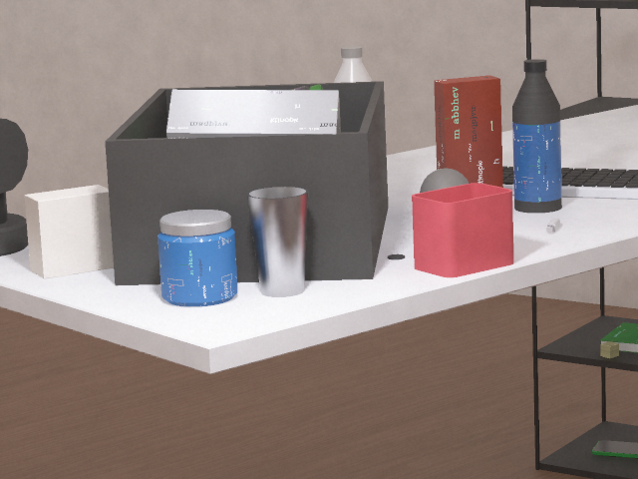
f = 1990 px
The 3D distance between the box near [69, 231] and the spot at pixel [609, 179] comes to 0.77m.
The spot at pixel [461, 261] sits 2.27m from the camera.
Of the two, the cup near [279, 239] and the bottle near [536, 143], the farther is the bottle.
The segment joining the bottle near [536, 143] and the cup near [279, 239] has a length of 0.51m.
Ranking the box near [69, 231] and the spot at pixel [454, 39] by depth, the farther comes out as the spot at pixel [454, 39].
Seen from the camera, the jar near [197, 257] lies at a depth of 2.17m.
